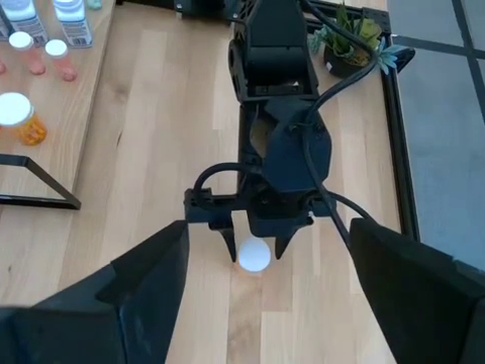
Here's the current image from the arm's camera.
Q1. By how much, and which way, is the orange medicine bottle at (13,114) off to the side of the gripper?
A) right: 0.287 m B) left: 0.287 m
A1. B

Q2. What forward distance along the approach axis separates the fingertips from the orange medicine bottle at (13,114)?
A) 0.660 m B) 0.301 m
A2. B

